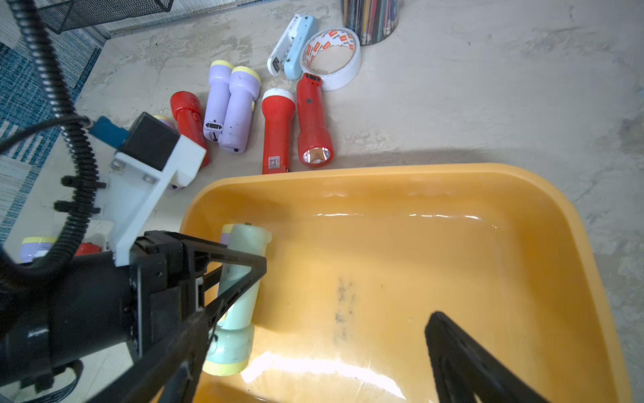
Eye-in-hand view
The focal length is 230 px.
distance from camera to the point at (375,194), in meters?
0.239
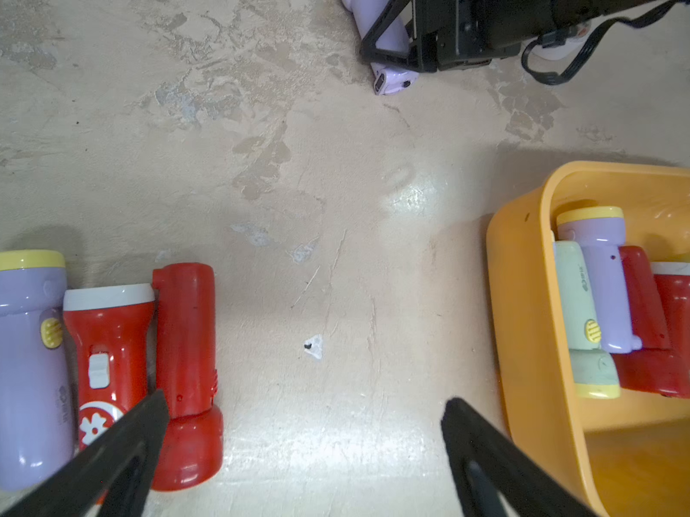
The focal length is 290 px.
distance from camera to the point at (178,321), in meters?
0.168
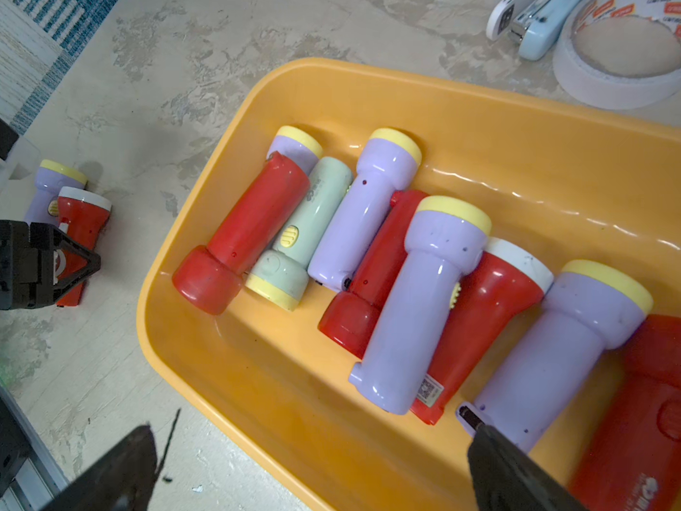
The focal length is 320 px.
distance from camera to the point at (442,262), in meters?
0.203
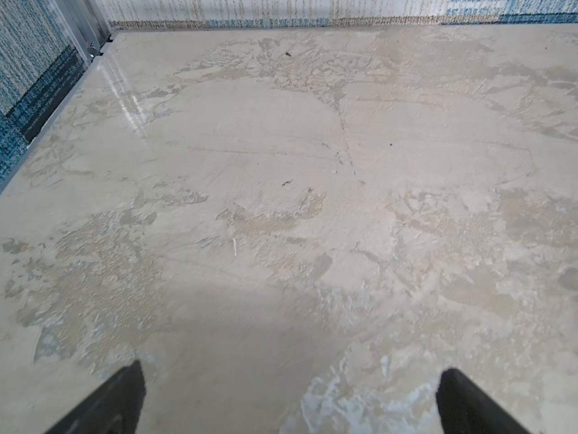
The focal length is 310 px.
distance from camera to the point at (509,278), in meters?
0.172
